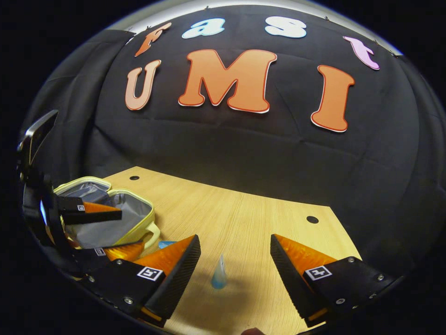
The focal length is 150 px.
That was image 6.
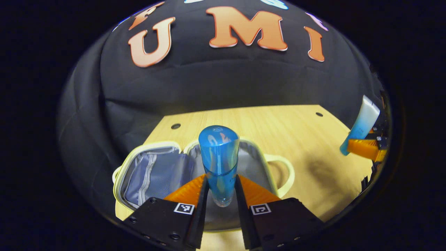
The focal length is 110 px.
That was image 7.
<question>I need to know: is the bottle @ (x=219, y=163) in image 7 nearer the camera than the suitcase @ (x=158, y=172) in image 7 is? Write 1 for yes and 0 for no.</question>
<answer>1</answer>
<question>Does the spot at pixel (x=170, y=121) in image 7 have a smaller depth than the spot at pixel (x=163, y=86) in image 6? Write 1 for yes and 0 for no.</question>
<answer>0</answer>
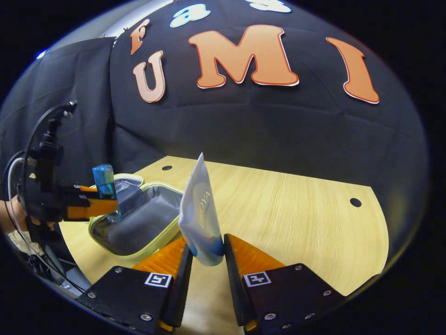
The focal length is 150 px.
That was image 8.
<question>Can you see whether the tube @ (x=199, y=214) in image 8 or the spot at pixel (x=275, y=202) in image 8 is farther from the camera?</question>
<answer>The spot at pixel (x=275, y=202) in image 8</answer>
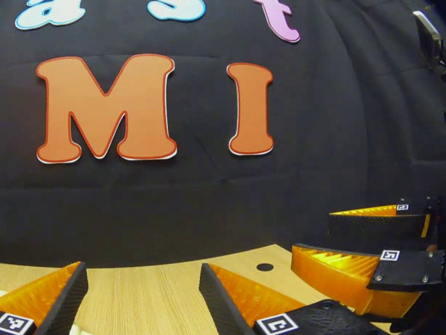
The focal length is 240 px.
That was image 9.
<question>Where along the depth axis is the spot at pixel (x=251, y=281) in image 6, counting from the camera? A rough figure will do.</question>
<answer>9 inches</answer>
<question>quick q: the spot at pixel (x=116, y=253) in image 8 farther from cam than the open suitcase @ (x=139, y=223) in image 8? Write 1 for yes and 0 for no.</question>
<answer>0</answer>
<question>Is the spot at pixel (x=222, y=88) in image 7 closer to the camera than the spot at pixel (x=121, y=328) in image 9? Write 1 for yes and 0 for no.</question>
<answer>0</answer>
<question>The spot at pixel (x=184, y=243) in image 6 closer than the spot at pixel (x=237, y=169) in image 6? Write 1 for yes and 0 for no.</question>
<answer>1</answer>
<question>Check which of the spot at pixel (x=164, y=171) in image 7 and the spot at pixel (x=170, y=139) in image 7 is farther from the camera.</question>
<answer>The spot at pixel (x=170, y=139) in image 7</answer>
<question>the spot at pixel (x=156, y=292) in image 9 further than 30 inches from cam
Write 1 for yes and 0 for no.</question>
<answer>0</answer>
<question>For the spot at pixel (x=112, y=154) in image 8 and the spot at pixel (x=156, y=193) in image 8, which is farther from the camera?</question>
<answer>The spot at pixel (x=112, y=154) in image 8</answer>
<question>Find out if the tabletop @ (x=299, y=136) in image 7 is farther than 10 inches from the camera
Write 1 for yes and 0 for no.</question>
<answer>1</answer>
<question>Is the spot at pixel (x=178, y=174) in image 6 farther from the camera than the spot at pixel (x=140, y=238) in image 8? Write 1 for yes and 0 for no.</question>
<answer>1</answer>
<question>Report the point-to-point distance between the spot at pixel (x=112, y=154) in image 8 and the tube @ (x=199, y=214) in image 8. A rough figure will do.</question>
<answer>44 inches</answer>
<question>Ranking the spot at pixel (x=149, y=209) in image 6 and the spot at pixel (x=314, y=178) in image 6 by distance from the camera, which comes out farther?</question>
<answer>The spot at pixel (x=314, y=178) in image 6</answer>
